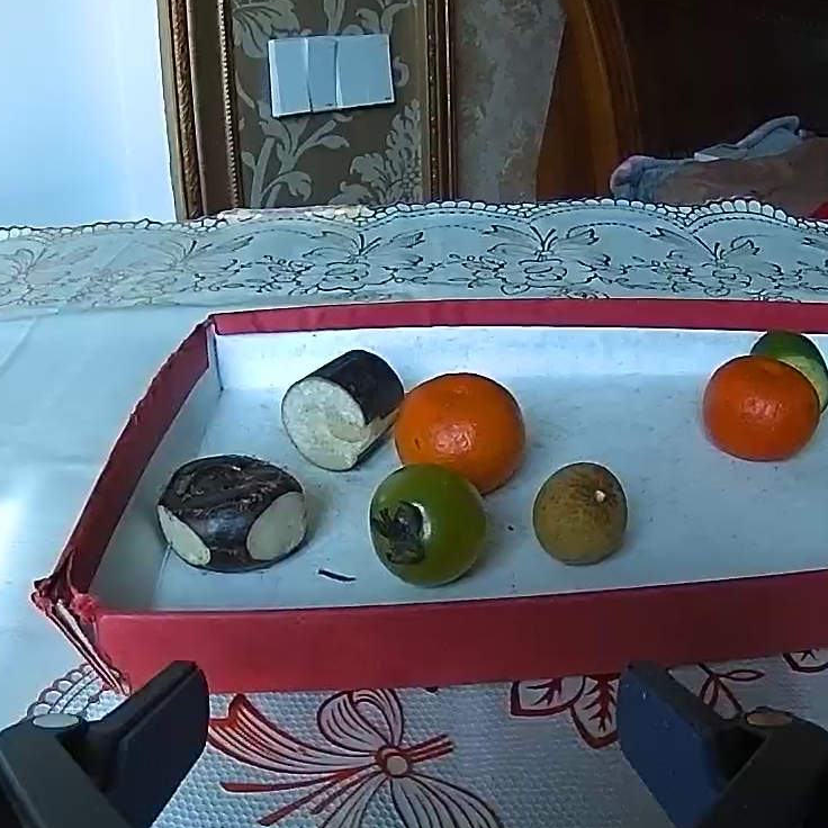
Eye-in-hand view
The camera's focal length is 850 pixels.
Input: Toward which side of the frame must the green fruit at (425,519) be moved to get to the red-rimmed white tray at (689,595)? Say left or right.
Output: Right.
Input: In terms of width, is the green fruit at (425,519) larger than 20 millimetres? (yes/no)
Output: Yes.
